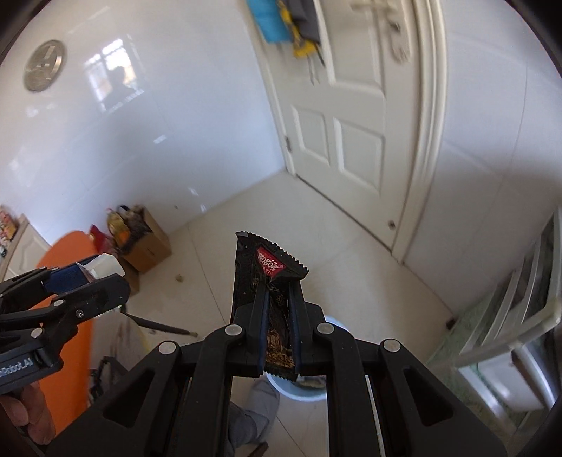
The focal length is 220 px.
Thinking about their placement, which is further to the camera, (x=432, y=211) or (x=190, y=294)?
(x=190, y=294)

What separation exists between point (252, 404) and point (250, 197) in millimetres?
1175

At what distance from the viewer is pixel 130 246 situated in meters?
0.999

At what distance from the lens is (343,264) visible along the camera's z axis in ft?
3.107

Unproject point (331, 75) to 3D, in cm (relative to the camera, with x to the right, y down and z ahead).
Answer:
(20.7, -57.3, 62.8)

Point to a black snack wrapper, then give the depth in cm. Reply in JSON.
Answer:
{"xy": [266, 266], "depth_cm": 11.9}

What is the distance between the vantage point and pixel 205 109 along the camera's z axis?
1.008m

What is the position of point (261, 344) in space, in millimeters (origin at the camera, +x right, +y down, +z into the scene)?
(-5, 42, 73)

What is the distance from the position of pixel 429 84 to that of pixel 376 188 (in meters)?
0.517

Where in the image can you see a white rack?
(520,316)

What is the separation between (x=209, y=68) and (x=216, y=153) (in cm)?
52.5

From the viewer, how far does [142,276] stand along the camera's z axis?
115.0 centimetres

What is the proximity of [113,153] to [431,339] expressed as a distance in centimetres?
172.9

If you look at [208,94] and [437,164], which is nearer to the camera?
[437,164]

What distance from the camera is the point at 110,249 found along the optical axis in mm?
1013

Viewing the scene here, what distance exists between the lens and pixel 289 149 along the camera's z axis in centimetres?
130.1

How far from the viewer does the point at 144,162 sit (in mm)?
1005

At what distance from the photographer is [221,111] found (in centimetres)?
106.4

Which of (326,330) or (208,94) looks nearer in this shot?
(326,330)
